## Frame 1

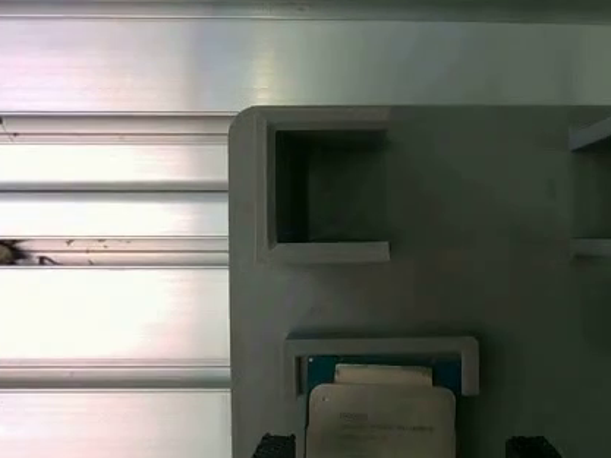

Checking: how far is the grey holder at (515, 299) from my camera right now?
178 millimetres.

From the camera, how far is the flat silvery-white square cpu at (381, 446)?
166 millimetres.

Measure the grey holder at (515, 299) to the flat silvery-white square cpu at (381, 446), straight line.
61 millimetres.

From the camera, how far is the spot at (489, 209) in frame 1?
178 millimetres.

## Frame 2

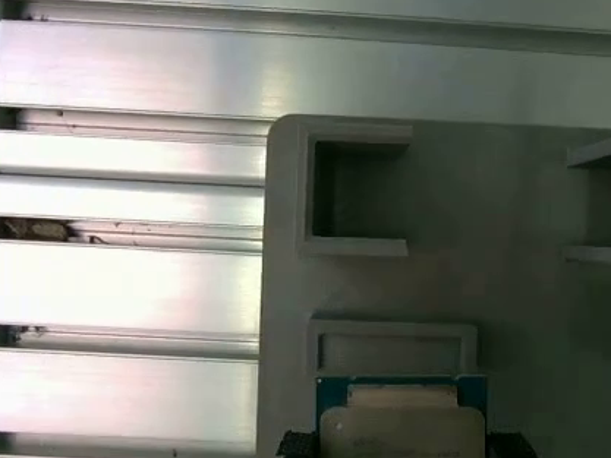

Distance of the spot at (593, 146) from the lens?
178 millimetres.

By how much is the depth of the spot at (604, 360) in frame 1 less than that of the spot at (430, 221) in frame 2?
28 millimetres.

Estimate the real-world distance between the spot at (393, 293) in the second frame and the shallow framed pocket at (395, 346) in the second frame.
20 millimetres.

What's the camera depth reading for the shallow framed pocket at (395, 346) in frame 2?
194 millimetres.

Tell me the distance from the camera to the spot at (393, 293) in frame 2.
206 millimetres.

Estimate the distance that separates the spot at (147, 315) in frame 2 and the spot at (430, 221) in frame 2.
109 millimetres.

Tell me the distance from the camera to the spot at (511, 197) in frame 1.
177 millimetres.

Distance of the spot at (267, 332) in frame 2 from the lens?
209 millimetres.

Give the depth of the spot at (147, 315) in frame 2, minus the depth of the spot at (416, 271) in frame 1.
40 millimetres.

